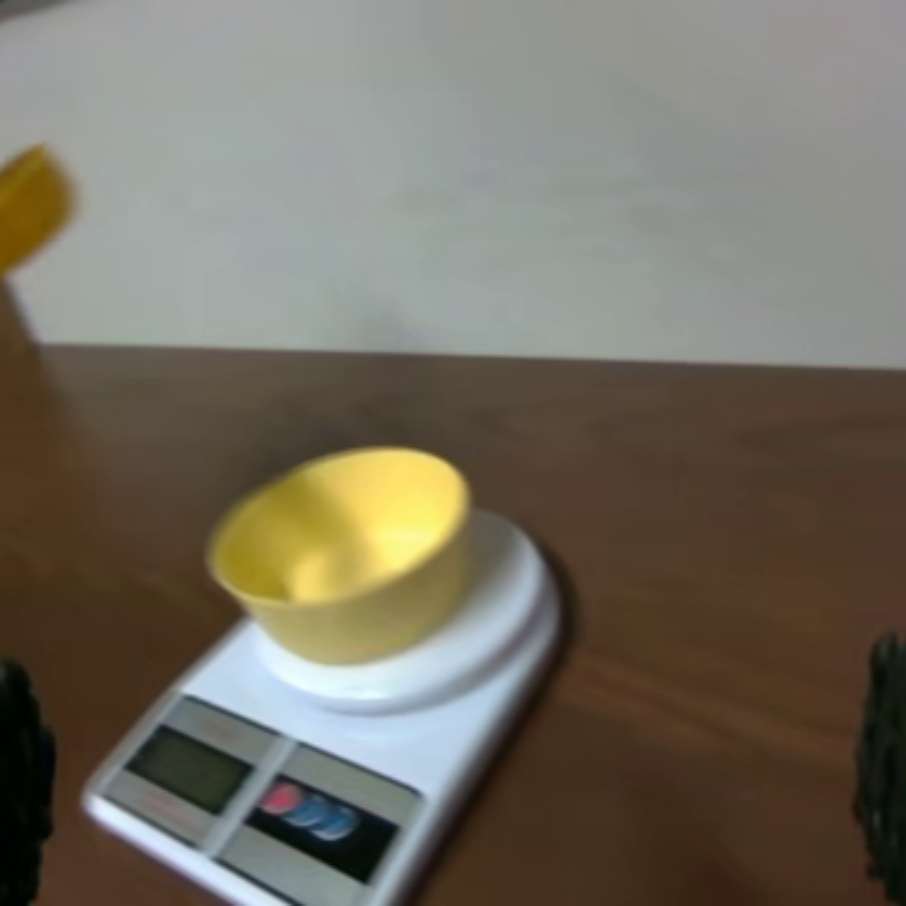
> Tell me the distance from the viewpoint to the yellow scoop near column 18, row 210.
305 millimetres.
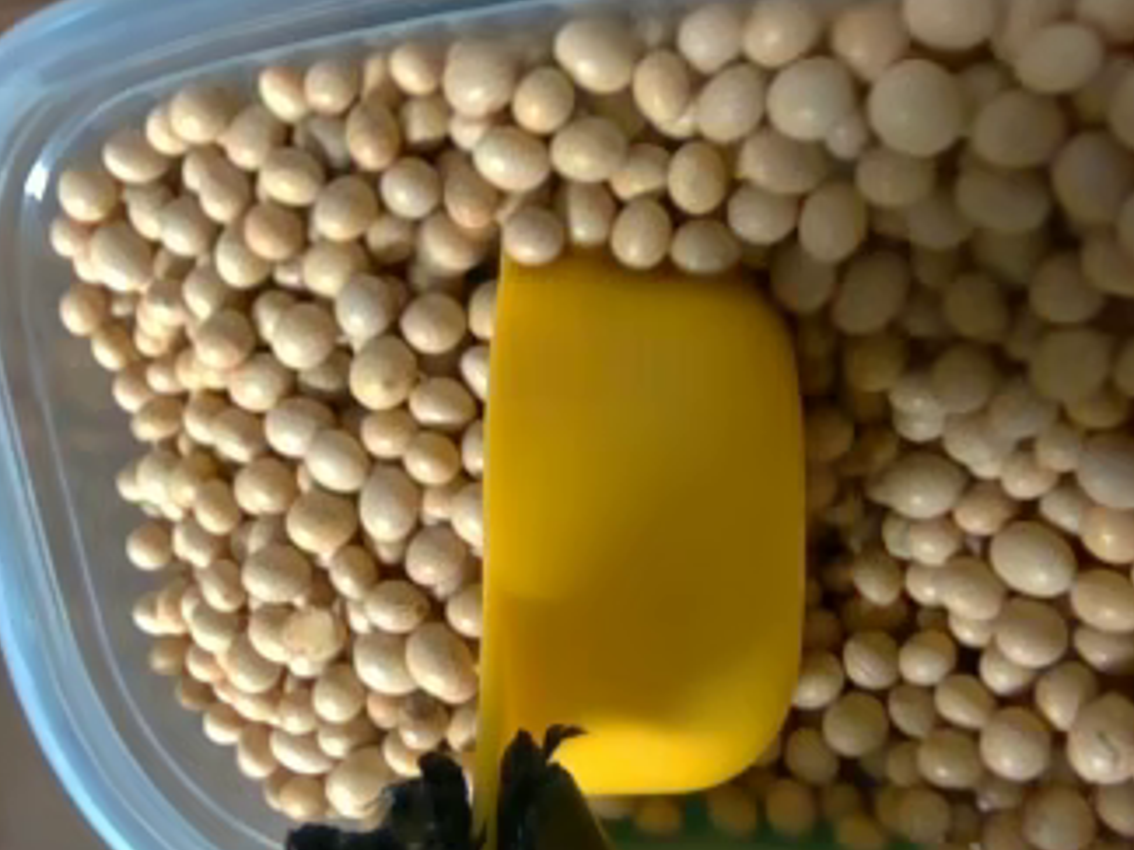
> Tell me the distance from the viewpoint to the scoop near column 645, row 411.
107 millimetres.
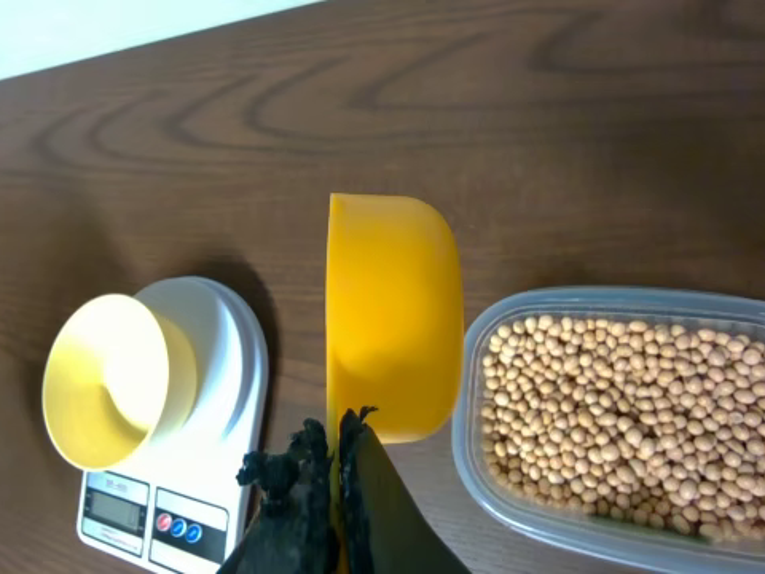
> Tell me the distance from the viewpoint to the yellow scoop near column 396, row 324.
106 millimetres.
